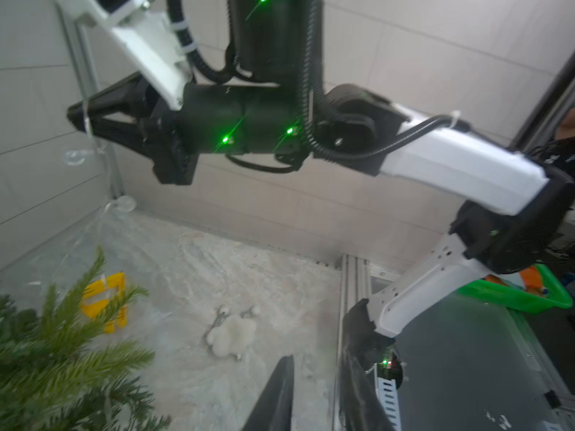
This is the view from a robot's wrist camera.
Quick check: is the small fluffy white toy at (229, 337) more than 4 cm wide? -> Yes
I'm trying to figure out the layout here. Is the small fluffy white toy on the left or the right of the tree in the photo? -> Right
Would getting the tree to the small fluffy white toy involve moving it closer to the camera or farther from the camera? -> Farther
